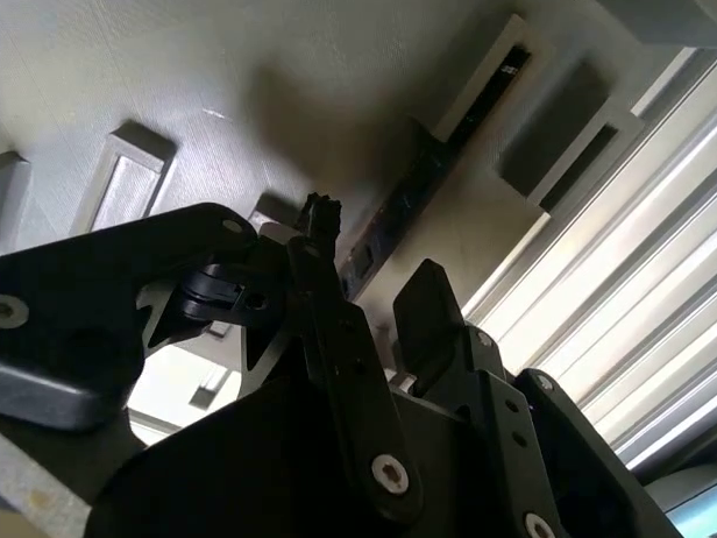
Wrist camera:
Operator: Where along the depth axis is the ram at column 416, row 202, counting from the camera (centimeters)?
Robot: 13.9cm
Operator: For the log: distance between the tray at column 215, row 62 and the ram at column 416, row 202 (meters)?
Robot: 0.072m
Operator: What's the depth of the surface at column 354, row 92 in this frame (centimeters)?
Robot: 14.0cm
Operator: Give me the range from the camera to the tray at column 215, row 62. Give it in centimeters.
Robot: 13.3cm
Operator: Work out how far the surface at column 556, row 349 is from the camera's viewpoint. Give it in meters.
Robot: 0.207m
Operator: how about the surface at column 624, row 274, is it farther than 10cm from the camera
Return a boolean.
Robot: true
